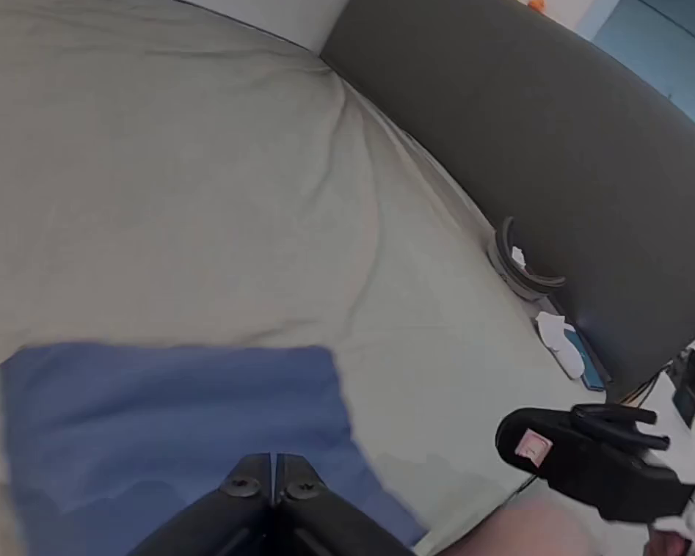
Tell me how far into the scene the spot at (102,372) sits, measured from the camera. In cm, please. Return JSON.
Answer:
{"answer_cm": 22.2}
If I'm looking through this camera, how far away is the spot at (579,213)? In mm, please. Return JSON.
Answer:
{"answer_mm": 808}
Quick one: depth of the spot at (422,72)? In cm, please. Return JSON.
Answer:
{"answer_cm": 110.8}
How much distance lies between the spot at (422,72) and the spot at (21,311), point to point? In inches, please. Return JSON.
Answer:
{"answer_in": 46.0}
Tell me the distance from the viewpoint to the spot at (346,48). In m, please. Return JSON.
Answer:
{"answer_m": 1.339}
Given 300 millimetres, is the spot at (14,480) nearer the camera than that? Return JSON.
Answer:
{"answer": true}
